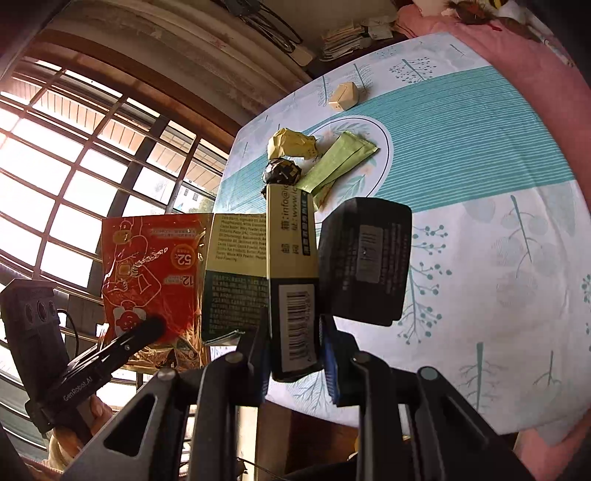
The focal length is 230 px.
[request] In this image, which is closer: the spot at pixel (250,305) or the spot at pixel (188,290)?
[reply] spot at pixel (250,305)
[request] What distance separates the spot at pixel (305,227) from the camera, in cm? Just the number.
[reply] 10.9
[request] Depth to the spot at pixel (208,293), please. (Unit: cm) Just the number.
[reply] 13.1
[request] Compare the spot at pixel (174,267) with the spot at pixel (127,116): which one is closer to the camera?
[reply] spot at pixel (174,267)
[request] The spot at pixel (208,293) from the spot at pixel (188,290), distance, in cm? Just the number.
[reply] 3.8
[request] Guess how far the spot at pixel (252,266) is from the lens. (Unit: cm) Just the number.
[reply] 13.6
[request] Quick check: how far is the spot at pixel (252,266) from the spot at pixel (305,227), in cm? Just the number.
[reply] 4.6
